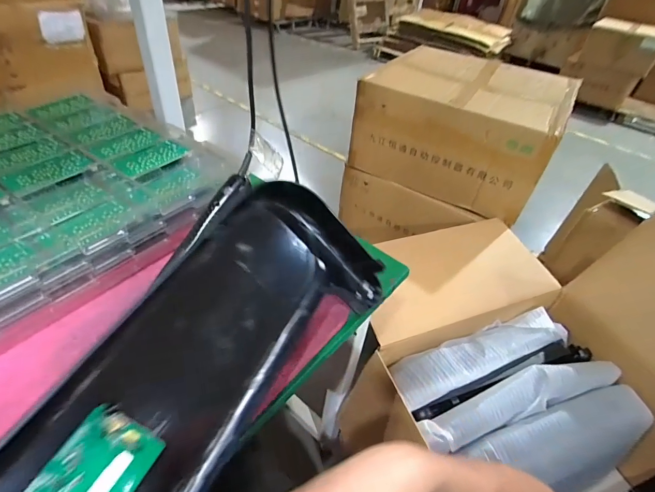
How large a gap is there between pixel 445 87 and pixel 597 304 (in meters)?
0.786

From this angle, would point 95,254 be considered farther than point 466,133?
No

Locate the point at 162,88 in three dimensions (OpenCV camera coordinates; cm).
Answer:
(-31.6, -30.0, 69.7)

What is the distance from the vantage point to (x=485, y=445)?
679 millimetres

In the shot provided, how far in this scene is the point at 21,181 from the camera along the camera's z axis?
499mm

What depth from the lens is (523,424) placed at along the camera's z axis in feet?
2.349

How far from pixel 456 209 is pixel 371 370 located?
0.593 metres

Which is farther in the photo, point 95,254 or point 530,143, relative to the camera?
point 530,143

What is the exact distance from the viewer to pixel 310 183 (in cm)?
238.4

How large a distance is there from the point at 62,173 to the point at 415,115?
83.2 centimetres

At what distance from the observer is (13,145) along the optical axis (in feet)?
1.855

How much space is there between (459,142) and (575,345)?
581 millimetres

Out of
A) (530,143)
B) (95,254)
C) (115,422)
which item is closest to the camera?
(115,422)

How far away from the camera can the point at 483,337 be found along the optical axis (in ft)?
2.712

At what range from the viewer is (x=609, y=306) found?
3.442ft

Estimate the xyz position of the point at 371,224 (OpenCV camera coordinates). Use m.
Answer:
(0.156, -0.077, 1.305)

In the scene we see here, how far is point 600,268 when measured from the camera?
41.23 inches

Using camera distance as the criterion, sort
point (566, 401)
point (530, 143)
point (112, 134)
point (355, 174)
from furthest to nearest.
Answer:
point (355, 174) > point (530, 143) > point (566, 401) > point (112, 134)

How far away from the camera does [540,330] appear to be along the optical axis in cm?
83.1

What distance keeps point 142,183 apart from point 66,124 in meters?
0.242

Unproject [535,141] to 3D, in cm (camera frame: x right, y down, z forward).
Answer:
(50.8, -25.5, 89.3)

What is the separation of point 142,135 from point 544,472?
955 mm

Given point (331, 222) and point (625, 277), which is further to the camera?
point (625, 277)
